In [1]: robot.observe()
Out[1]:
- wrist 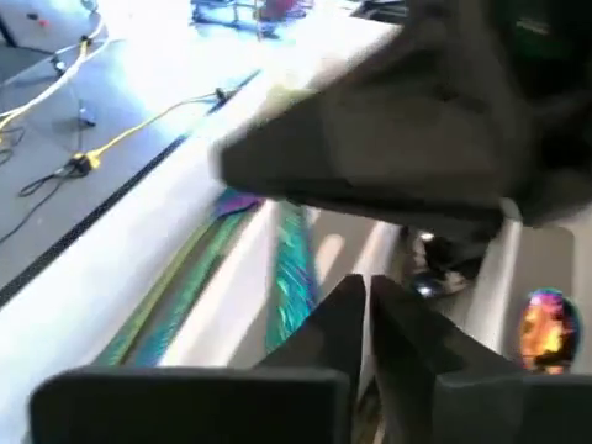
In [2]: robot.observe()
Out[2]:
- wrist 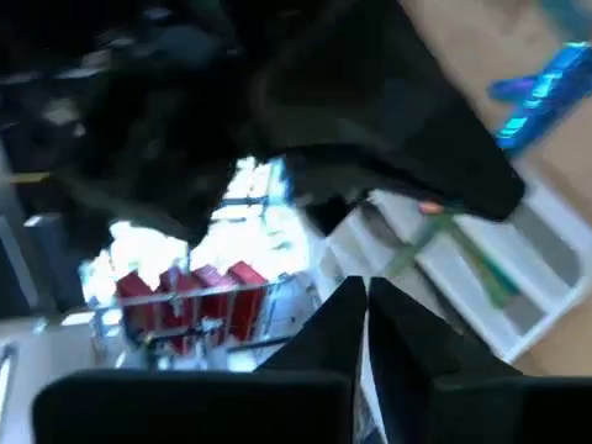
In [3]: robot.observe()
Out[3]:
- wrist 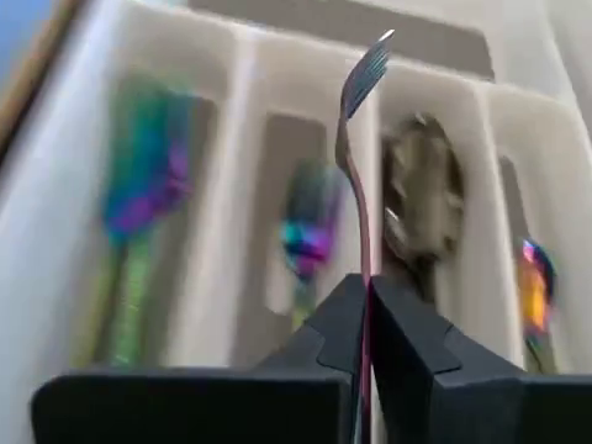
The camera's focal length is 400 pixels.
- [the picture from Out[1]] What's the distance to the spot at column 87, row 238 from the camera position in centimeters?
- The depth is 19.8 centimeters.
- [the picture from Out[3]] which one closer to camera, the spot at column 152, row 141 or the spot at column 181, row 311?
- The nearer one is the spot at column 181, row 311.
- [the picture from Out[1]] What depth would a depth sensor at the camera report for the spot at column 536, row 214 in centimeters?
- About 10.1 centimeters from the camera.
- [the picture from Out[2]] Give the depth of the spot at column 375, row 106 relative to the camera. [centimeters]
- I'd say 11.5 centimeters.
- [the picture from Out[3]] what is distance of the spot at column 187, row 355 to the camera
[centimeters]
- 14.7 centimeters from the camera.
